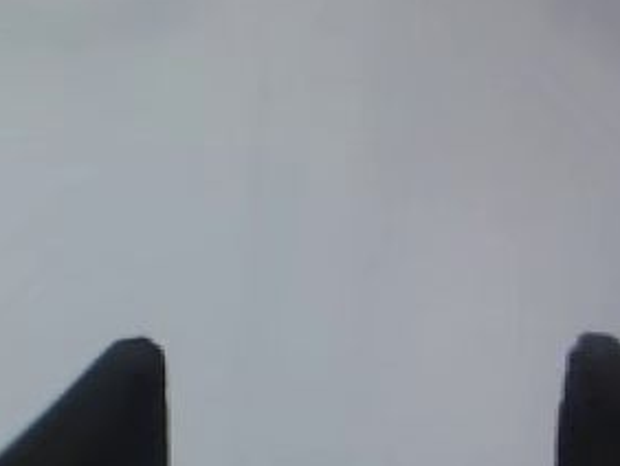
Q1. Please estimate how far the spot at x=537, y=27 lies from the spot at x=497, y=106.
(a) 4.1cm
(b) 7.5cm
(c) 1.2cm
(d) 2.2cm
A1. d

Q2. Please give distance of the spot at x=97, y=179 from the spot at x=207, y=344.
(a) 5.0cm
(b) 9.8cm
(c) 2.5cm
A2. a

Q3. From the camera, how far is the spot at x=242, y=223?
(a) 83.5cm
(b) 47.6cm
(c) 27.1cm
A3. c

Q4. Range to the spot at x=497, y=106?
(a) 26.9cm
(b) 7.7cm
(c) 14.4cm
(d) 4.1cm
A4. a

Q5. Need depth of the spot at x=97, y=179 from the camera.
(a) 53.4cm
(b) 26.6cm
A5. b

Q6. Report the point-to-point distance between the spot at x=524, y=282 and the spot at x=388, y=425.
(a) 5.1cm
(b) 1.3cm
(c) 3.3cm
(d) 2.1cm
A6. a

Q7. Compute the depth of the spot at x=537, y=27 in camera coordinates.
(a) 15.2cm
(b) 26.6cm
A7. b

